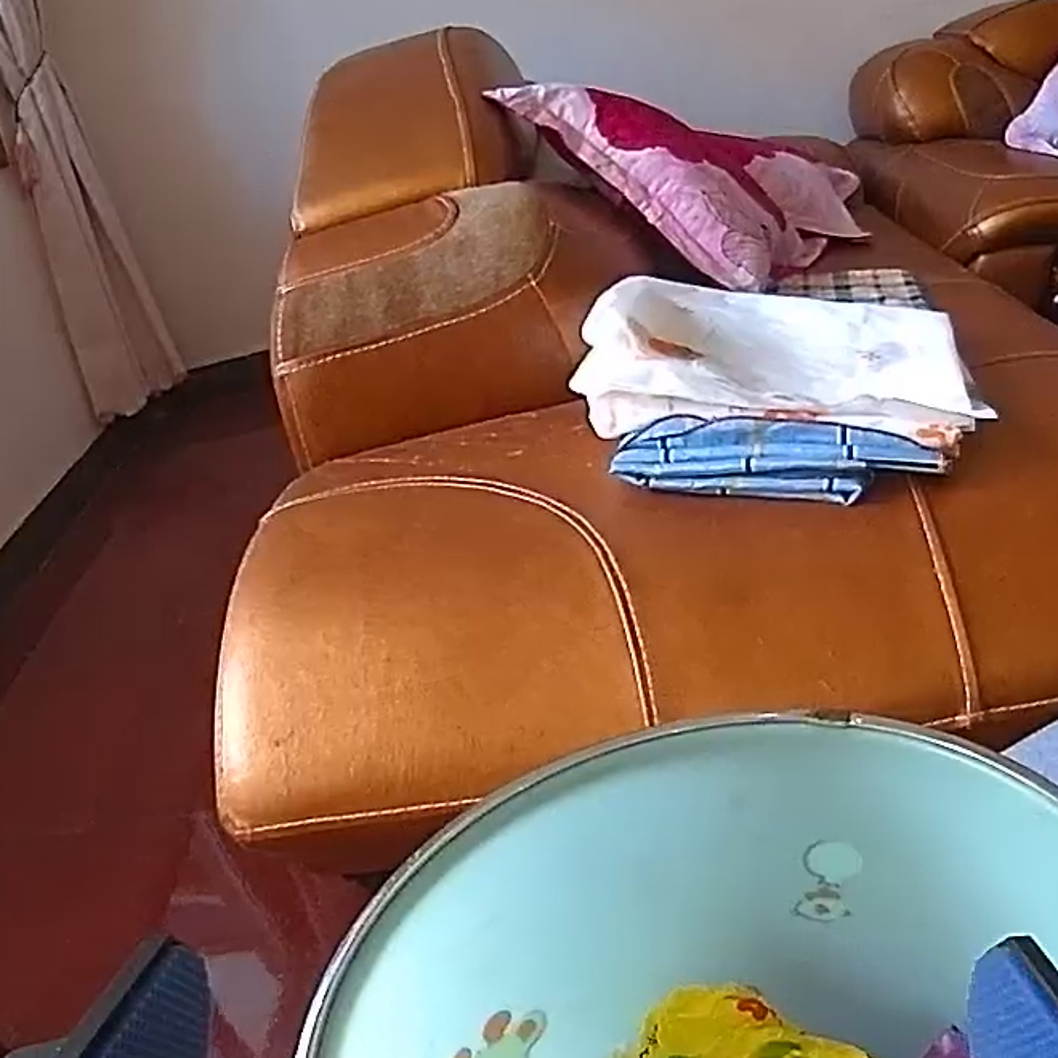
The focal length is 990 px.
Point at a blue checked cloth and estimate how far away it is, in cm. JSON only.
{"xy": [731, 459], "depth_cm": 82.3}
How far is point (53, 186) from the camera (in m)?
1.871
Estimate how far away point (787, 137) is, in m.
2.221
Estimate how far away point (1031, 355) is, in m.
1.009
